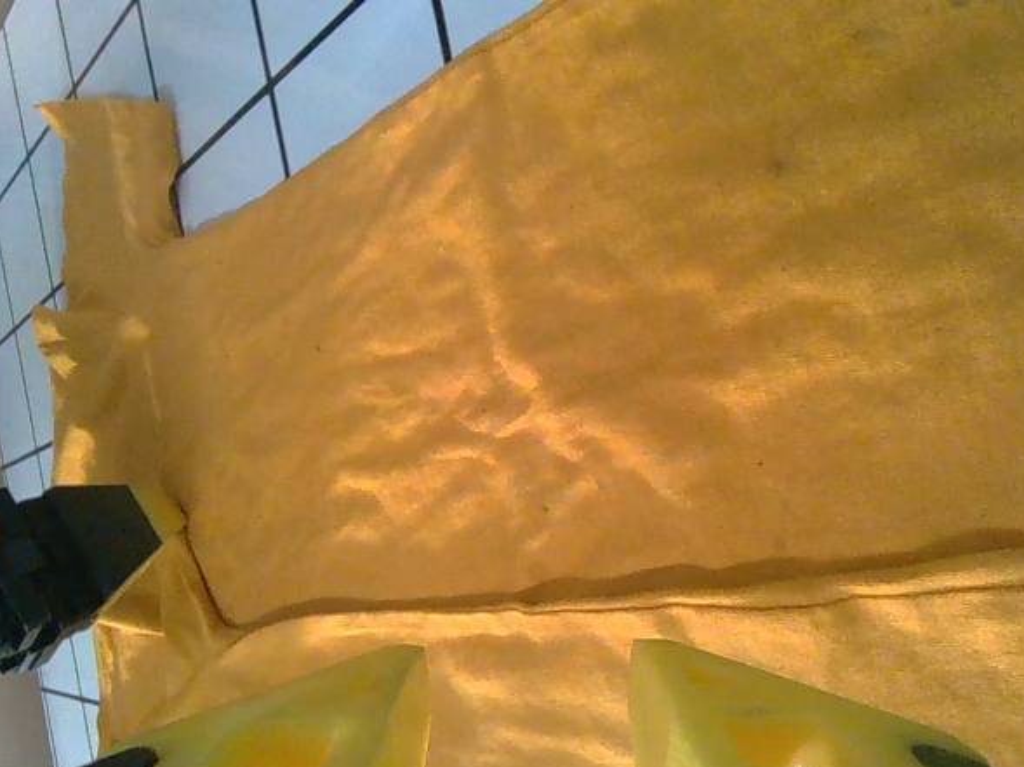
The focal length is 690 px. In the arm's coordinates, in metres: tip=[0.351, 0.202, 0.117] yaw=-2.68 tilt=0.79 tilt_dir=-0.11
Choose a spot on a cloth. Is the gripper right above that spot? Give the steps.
Cloth: pixel (659, 329)
Where the gripper would land: (791, 538)
Error right in the picture ~ -0.035 m
Error up in the picture ~ 0.054 m
Picture right, in the arm's axes = (cos(yaw), sin(yaw)) = (cos(-2.68), sin(-2.68)) = (-0.895, -0.445)
Picture up, in the arm's axes = (-sin(yaw), cos(yaw)) = (0.445, -0.895)
Move = error right * picture right + error up * picture up = -0.035 * (-0.895, -0.445) + 0.054 * (0.445, -0.895) = (0.055, -0.033) m
New position = tip + move = (0.351, 0.202) + (0.055, -0.033) = (0.406, 0.169) m
Distance to move = sqrt(0.055**2 + (-0.033)**2) = 0.064 m
Lined up (within 0.02 m)? 0.064 >= 0.02, so no
